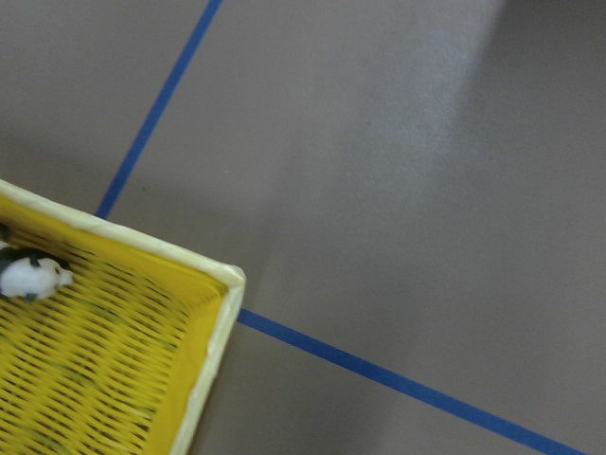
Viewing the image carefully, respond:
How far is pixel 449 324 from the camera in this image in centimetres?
29.8

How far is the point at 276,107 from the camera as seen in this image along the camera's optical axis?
33.4 cm

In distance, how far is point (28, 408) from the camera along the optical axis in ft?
0.96

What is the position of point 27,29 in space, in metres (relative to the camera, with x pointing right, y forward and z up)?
(-0.227, 0.359, 0.162)

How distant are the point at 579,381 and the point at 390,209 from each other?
168 mm

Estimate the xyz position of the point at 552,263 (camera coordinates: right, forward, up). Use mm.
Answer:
(173, 302, -26)

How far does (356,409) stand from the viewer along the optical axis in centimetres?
29.0

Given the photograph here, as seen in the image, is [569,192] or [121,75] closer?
[569,192]

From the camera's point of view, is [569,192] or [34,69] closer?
[569,192]

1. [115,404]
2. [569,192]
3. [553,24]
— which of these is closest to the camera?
[115,404]

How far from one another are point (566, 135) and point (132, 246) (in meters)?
0.31

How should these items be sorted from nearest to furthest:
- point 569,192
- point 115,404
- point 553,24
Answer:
point 115,404 < point 569,192 < point 553,24

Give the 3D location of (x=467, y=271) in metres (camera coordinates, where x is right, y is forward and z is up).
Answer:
(0.114, 0.304, -0.032)

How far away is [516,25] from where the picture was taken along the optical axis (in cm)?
33.8

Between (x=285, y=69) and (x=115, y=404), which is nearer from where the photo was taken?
(x=115, y=404)

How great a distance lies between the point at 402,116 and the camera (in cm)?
32.8

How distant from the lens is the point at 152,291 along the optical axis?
0.30 m

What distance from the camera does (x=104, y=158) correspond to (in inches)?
13.10

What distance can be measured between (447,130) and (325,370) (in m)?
0.19

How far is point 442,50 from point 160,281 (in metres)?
0.27

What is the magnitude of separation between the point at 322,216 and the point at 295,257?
3.5 cm

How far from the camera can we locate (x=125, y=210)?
324mm

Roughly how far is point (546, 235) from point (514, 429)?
132 mm
